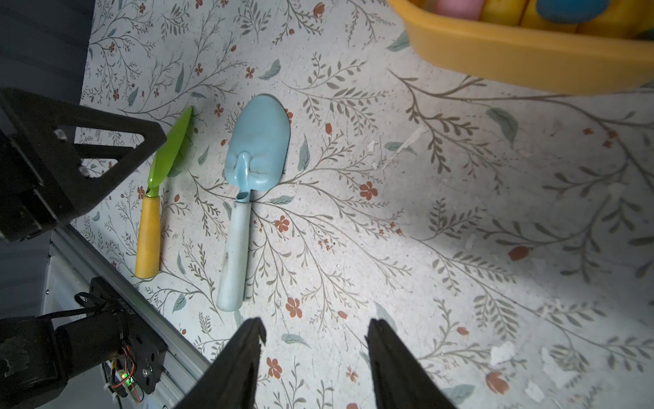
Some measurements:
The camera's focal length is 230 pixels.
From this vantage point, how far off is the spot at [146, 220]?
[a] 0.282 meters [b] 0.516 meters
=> a
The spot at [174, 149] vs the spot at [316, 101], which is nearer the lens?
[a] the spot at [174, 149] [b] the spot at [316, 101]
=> b
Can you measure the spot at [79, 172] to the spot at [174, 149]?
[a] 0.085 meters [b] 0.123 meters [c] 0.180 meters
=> b
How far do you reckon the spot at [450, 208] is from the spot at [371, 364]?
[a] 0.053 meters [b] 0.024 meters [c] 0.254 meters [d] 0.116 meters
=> d
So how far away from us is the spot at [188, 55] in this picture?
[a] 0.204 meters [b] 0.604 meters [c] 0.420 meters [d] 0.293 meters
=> d
